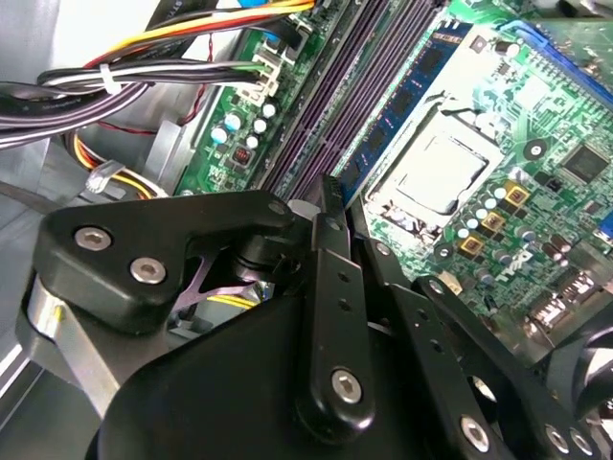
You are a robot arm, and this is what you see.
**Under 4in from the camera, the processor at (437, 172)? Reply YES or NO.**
NO

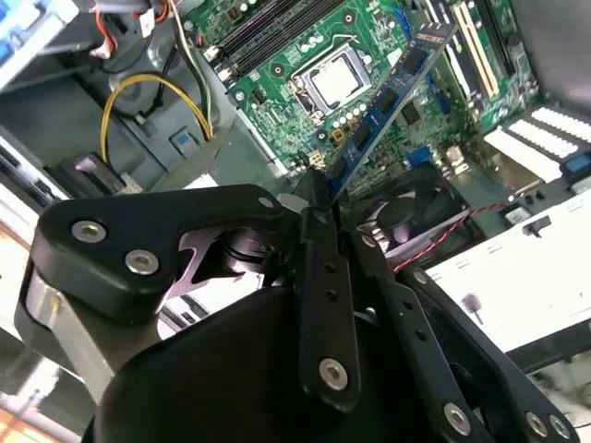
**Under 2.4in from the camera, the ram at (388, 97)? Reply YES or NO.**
NO

